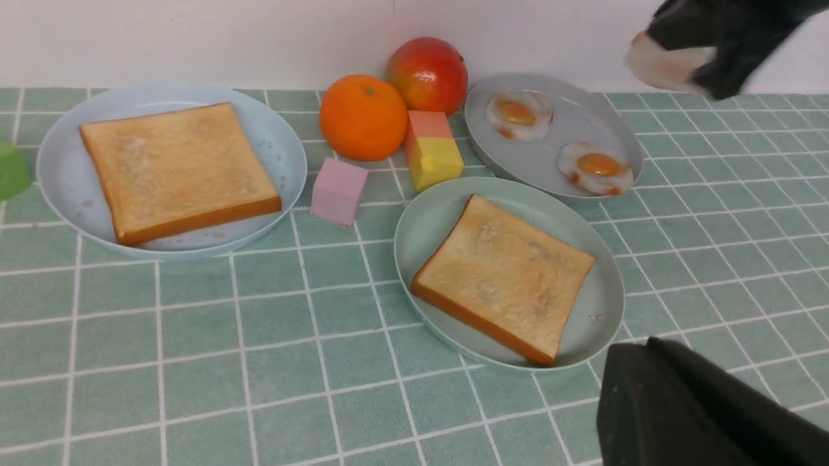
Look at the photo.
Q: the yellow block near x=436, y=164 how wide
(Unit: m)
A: 0.045 meters
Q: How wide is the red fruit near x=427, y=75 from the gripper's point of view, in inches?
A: 3.0 inches
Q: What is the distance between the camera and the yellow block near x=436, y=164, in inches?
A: 19.2 inches
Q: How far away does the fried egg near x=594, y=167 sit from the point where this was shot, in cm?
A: 56.9 centimeters
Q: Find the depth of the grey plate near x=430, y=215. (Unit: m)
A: 0.483 meters
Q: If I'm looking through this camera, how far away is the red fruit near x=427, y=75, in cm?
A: 51.8 centimeters
